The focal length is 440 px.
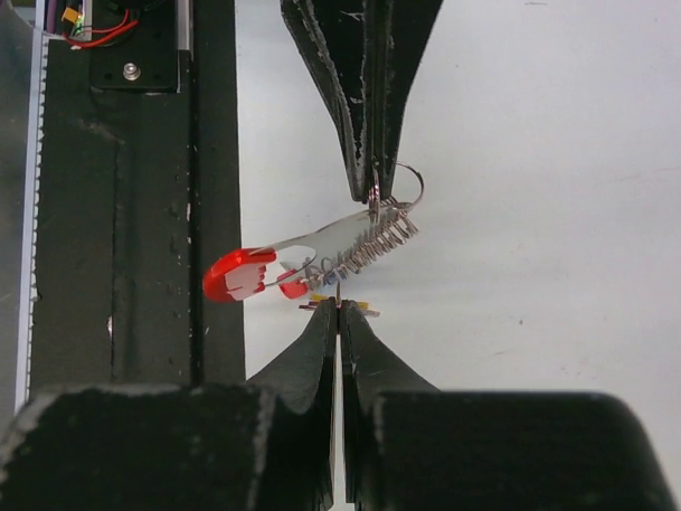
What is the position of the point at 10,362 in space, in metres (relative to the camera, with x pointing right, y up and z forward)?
(-0.252, -0.082, 0.331)

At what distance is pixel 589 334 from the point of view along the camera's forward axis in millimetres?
407

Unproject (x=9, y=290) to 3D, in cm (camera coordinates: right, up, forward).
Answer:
(-26.0, -2.7, 34.0)

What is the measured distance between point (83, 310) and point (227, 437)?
1.208 ft

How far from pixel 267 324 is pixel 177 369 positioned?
0.260 ft

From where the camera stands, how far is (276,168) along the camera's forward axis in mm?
392

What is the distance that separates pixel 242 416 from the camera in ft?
0.108

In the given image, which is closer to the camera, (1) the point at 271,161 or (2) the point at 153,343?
(2) the point at 153,343

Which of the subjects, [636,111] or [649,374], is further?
[636,111]

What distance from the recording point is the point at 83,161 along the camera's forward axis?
36.3cm

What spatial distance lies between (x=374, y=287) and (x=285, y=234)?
0.297 feet

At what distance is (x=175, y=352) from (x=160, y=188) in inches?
5.42

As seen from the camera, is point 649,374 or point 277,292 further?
point 649,374

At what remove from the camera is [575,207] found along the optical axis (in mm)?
428

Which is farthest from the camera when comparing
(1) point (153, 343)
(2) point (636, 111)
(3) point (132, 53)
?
(2) point (636, 111)

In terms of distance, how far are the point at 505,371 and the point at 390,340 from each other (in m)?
0.110

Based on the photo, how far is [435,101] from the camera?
425 mm

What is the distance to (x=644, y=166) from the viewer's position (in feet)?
1.471

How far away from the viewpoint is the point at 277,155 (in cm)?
39.4

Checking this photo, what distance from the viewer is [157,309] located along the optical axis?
0.353 meters

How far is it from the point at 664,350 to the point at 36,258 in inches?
22.30

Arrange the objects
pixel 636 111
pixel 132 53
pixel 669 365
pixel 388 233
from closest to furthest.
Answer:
pixel 388 233 < pixel 132 53 < pixel 669 365 < pixel 636 111

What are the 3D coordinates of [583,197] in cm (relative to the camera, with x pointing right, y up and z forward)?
(24.1, 5.8, 43.1)
